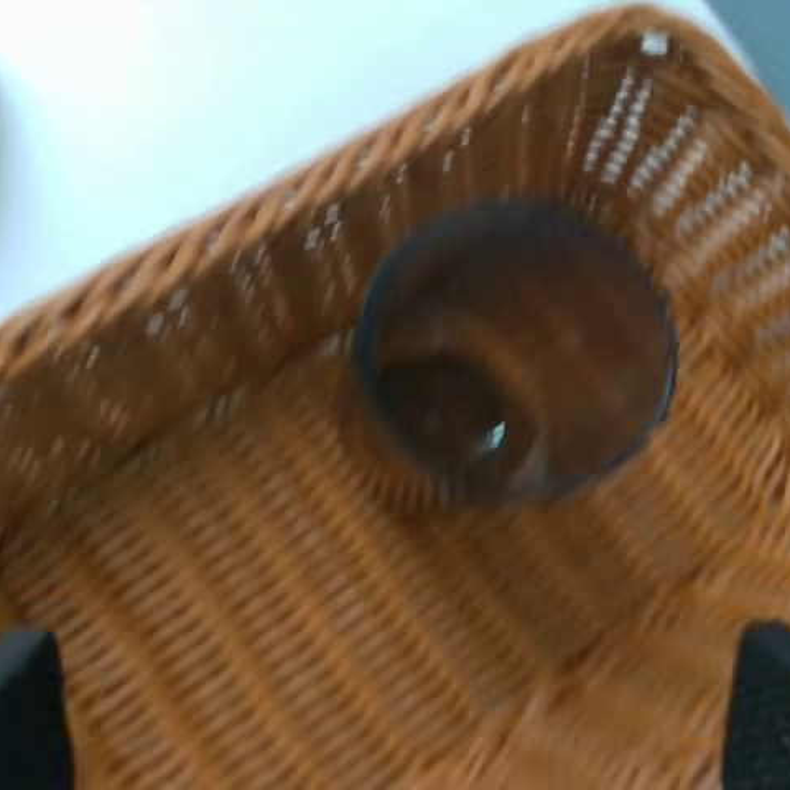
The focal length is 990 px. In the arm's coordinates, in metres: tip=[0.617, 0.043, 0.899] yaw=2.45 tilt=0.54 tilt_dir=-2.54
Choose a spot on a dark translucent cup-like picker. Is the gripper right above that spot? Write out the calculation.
Dark translucent cup-like picker: pixel (515, 346)
Spot straight below the gripper: (277, 576)
Gap right in the picture ≈ 0.079 m
Gap up in the picture ≈ 0.073 m
Picture right, in the arm's axes = (cos(yaw), sin(yaw)) = (cos(2.45), sin(2.45)) = (-0.770, 0.638)
Picture up, in the arm's axes = (-sin(yaw), cos(yaw)) = (-0.638, -0.770)
Move = gap right · picture right + gap up · picture up = 0.079 · (-0.770, 0.638) + 0.073 · (-0.638, -0.770) = (-0.107, -0.006) m
New position = tip + move = (0.617, 0.043) + (-0.107, -0.006) = (0.510, 0.037) m
Length of the move = √((-0.107)² + (-0.006)²) = 0.107 m
Lined up (within 0.02 m)? 0.107 ≥ 0.02, so no
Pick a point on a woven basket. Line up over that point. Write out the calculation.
Woven basket: pixel (120, 473)
Spot straight below the gripper: (277, 576)
Gap right in the picture ≈ -0.048 m
Gap up in the picture ≈ 0.032 m
Picture right, in the arm's axes = (cos(yaw), sin(yaw)) = (cos(2.45), sin(2.45)) = (-0.770, 0.638)
Picture up, in the arm's axes = (-sin(yaw), cos(yaw)) = (-0.638, -0.770)
Move = gap right · picture right + gap up · picture up = -0.048 · (-0.770, 0.638) + 0.032 · (-0.638, -0.770) = (0.017, -0.055) m
New position = tip + move = (0.617, 0.043) + (0.017, -0.055) = (0.634, -0.012) m
Length of the move = √(0.017² + (-0.055)²) = 0.058 m
Lined up before moving (within 0.02 m)? 0.058 ≥ 0.02, so no
